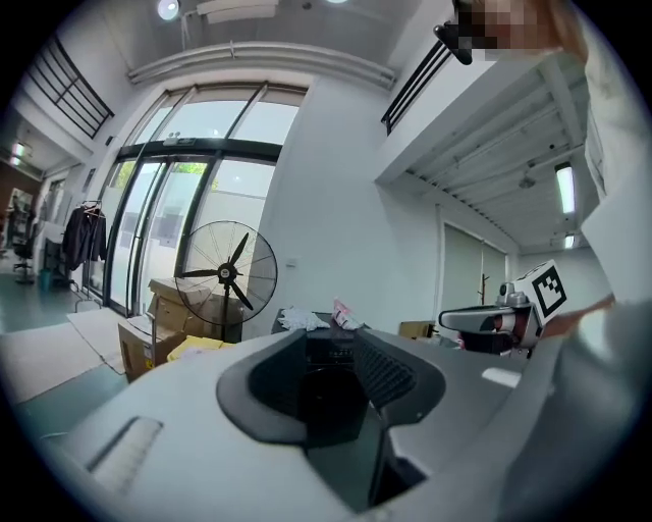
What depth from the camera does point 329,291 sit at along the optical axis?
1.477 meters

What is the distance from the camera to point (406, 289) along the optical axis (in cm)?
167.9

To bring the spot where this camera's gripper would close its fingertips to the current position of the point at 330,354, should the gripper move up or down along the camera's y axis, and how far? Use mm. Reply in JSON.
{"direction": "down", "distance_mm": 406}

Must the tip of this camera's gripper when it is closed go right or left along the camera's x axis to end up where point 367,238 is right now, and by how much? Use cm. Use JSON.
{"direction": "right", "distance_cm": 40.7}

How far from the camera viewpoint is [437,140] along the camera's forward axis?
933 mm

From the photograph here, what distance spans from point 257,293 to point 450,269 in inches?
106.72

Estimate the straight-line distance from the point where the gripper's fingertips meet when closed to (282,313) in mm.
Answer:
940

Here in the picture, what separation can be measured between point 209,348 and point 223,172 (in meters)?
1.960

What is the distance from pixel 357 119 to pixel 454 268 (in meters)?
2.749

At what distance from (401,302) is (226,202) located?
2.376 metres

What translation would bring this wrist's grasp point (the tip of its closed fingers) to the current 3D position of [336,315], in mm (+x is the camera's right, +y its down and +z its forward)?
(45, 301, 817)

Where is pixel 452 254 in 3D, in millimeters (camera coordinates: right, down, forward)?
(2047, -72, 2134)

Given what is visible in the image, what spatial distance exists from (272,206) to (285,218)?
0.178 meters

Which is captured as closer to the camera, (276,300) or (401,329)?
(276,300)

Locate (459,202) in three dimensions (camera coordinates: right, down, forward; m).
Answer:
(2.109, -0.905, 1.947)

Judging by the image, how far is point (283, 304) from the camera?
1.377 meters

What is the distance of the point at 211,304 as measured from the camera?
1125 mm

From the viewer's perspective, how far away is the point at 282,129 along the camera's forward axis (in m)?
1.789

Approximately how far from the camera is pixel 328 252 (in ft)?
4.931

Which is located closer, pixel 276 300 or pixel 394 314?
pixel 276 300

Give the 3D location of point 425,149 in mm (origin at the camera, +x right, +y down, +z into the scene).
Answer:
(866, -978, 1070)

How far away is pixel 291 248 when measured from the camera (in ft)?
4.692

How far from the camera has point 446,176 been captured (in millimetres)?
1574

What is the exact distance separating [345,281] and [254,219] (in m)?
1.233
